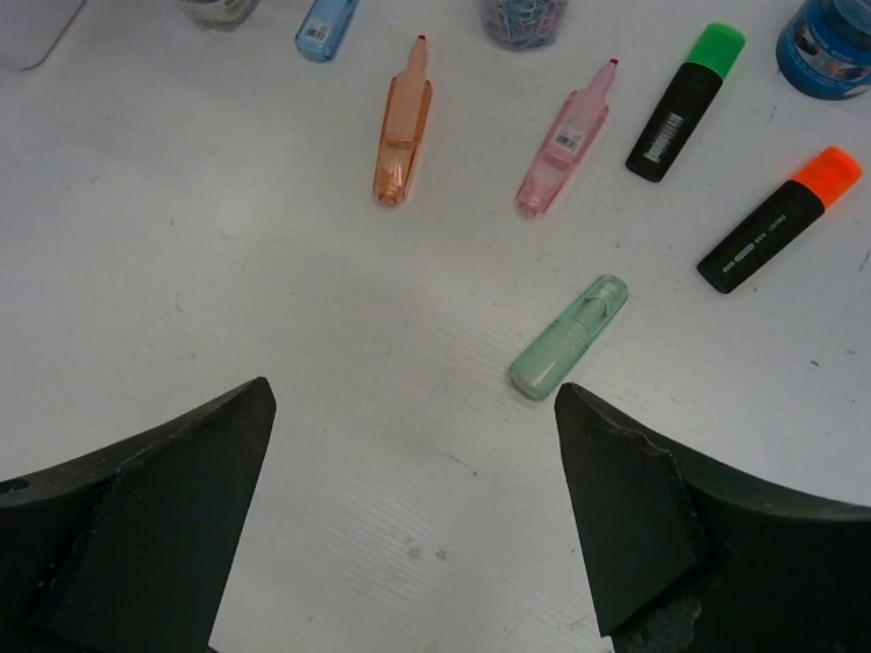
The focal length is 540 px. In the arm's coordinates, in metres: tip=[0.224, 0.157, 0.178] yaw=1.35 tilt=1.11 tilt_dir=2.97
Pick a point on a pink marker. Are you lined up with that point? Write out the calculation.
Pink marker: pixel (581, 116)
Where the gripper would land if lowered straight down: (450, 425)
Error right in the image: about 0.080 m
Error up in the image: about 0.184 m
Image right, in the arm's axes = (cos(yaw), sin(yaw)) = (cos(1.35), sin(1.35)) = (0.219, 0.976)
Image up, in the arm's axes = (-sin(yaw), cos(yaw)) = (-0.976, 0.219)
Move = error right * image right + error up * image up = 0.080 * (0.219, 0.976) + 0.184 * (-0.976, 0.219) = (-0.162, 0.118) m
Goal = tip + move = (0.224, 0.157) + (-0.162, 0.118) = (0.062, 0.275) m
Length of the move = sqrt((-0.162)^2 + 0.118^2) = 0.200 m
Lined up (within 0.02 m)? 0.200 >= 0.02, so no
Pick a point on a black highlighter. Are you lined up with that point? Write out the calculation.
Black highlighter: pixel (697, 82)
Where the gripper would land if lowered straight down: (450, 425)
Error right in the image: about 0.148 m
Error up in the image: about 0.202 m
Image right, in the arm's axes = (cos(yaw), sin(yaw)) = (cos(1.35), sin(1.35)) = (0.219, 0.976)
Image up, in the arm's axes = (-sin(yaw), cos(yaw)) = (-0.976, 0.219)
Move = error right * image right + error up * image up = 0.148 * (0.219, 0.976) + 0.202 * (-0.976, 0.219) = (-0.165, 0.189) m
Goal = tip + move = (0.224, 0.157) + (-0.165, 0.189) = (0.059, 0.346) m
Length of the move = sqrt((-0.165)^2 + 0.189^2) = 0.251 m
Lined up (within 0.02 m)? 0.251 >= 0.02, so no
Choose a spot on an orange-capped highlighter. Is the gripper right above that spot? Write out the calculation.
Orange-capped highlighter: pixel (410, 98)
Where the gripper would land if lowered straight down: (450, 425)
Error right in the image: about -0.025 m
Error up in the image: about 0.200 m
Image right, in the arm's axes = (cos(yaw), sin(yaw)) = (cos(1.35), sin(1.35)) = (0.219, 0.976)
Image up, in the arm's axes = (-sin(yaw), cos(yaw)) = (-0.976, 0.219)
Move = error right * image right + error up * image up = -0.025 * (0.219, 0.976) + 0.200 * (-0.976, 0.219) = (-0.201, 0.019) m
Goal = tip + move = (0.224, 0.157) + (-0.201, 0.019) = (0.023, 0.176) m
Length of the move = sqrt((-0.201)^2 + 0.019^2) = 0.202 m
Lined up (within 0.02 m)? 0.202 >= 0.02, so no
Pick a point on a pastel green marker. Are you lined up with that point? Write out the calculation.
Pastel green marker: pixel (549, 359)
Where the gripper would land if lowered straight down: (450, 425)
Error right in the image: about 0.056 m
Error up in the image: about 0.035 m
Image right, in the arm's axes = (cos(yaw), sin(yaw)) = (cos(1.35), sin(1.35)) = (0.219, 0.976)
Image up, in the arm's axes = (-sin(yaw), cos(yaw)) = (-0.976, 0.219)
Move = error right * image right + error up * image up = 0.056 * (0.219, 0.976) + 0.035 * (-0.976, 0.219) = (-0.022, 0.062) m
Goal = tip + move = (0.224, 0.157) + (-0.022, 0.062) = (0.202, 0.219) m
Length of the move = sqrt((-0.022)^2 + 0.062^2) = 0.066 m
Lined up (within 0.02 m)? 0.066 >= 0.02, so no
